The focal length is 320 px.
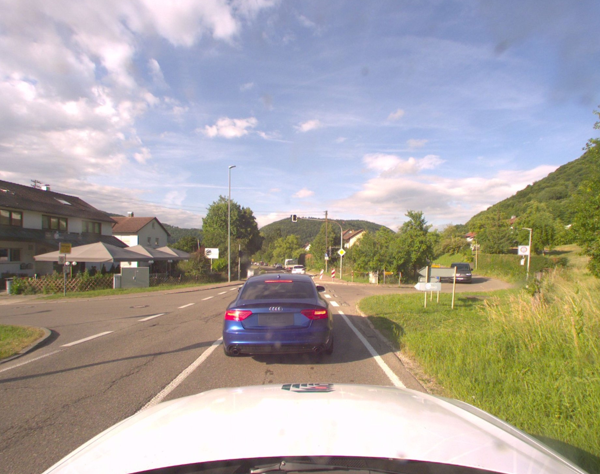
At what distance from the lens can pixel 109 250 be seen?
82.6 ft

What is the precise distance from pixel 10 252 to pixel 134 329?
33.7 meters

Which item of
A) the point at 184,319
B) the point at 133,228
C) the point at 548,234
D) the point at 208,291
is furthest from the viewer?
the point at 133,228

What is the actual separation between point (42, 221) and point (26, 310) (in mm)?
24945

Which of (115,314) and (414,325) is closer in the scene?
(414,325)

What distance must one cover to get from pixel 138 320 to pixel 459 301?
505 inches

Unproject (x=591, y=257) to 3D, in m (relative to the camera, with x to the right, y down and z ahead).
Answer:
(10.41, 0.75, 11.16)

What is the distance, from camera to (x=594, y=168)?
477 inches

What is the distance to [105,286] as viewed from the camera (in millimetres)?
22695

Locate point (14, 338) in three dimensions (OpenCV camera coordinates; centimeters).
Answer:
(-660, 233, 724)

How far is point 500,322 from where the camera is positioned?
5.81m

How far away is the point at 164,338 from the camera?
264 inches

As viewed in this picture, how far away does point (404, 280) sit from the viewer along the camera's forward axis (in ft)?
90.0

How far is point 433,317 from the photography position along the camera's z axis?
8872 millimetres

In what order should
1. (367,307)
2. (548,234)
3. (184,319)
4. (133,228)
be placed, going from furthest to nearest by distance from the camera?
1. (133,228)
2. (548,234)
3. (367,307)
4. (184,319)

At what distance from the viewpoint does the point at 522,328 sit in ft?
17.3

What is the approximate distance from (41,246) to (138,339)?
31815 mm

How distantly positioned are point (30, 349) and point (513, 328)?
933 centimetres

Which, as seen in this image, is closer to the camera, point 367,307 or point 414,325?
point 414,325

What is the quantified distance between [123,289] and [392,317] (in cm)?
2009

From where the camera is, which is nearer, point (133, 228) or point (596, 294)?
point (596, 294)

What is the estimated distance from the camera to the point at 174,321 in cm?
926

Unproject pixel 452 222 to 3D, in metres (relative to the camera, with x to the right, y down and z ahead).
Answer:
(37.76, -3.42, 78.20)
